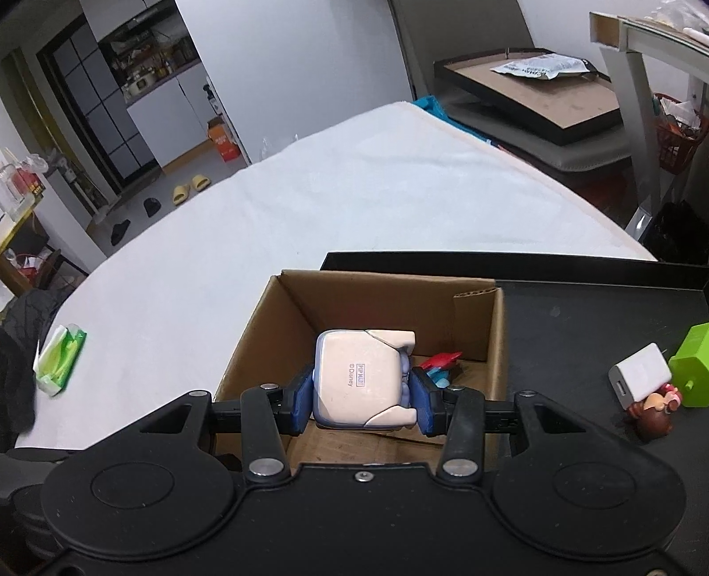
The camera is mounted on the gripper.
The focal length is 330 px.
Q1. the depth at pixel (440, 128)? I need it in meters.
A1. 0.469m

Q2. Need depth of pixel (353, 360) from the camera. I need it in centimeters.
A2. 11.9cm

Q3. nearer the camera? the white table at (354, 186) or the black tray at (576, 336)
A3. the black tray

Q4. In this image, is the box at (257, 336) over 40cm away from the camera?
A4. no

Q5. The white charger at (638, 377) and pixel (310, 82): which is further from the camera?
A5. pixel (310, 82)

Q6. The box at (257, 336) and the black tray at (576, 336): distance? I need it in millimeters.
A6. 233mm

